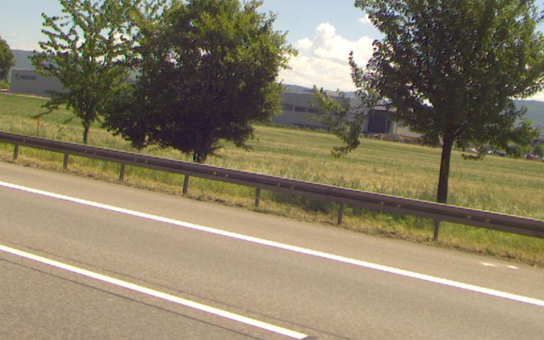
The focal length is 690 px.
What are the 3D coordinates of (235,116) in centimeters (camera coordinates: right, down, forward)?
(-124, -177, 2337)

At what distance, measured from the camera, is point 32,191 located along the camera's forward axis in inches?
504

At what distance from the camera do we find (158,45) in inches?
882

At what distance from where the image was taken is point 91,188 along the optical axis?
14.4m

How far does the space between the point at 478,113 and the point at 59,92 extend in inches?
584

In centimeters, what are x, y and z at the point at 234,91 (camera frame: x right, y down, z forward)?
(-132, -265, 2388)

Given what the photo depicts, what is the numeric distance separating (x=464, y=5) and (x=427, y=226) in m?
5.99

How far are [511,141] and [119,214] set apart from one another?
11.5 meters

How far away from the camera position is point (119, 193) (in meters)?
14.1

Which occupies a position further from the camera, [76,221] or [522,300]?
[76,221]

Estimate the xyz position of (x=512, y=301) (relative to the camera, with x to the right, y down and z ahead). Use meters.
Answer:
(2.78, 1.46, 8.15)

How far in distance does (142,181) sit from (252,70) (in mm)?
5550

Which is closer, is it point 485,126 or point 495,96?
point 495,96

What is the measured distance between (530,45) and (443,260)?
343 inches

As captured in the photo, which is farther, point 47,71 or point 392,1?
point 47,71

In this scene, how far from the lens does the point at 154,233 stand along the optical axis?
9561mm

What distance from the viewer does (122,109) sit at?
77.2ft

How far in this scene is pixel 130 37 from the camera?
24.4m

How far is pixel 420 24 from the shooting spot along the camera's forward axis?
726 inches

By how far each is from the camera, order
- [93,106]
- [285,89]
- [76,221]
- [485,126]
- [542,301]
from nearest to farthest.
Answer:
[542,301], [76,221], [485,126], [285,89], [93,106]

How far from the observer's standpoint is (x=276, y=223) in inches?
504

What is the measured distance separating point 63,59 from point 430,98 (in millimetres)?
13974

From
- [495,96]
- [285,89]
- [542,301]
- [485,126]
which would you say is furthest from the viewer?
[285,89]
